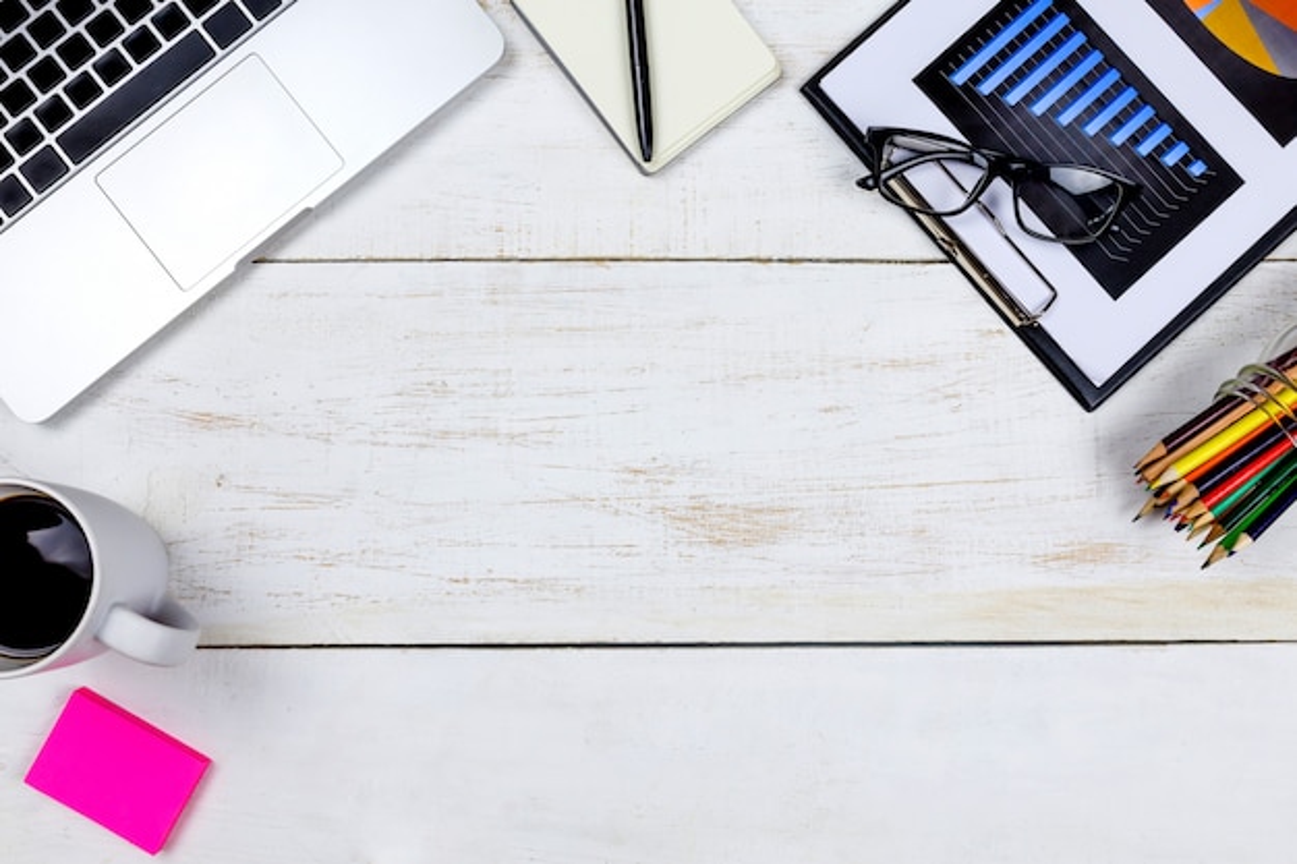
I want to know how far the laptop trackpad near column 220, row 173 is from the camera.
Approx. 97.9 centimetres

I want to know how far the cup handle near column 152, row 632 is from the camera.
Approx. 90.6 centimetres

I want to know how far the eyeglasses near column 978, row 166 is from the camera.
Approx. 98.1 centimetres

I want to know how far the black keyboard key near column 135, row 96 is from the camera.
Approx. 97.1 centimetres

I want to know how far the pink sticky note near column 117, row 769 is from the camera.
Approx. 98.5 centimetres

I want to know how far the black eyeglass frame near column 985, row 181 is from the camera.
Approx. 97.3 centimetres

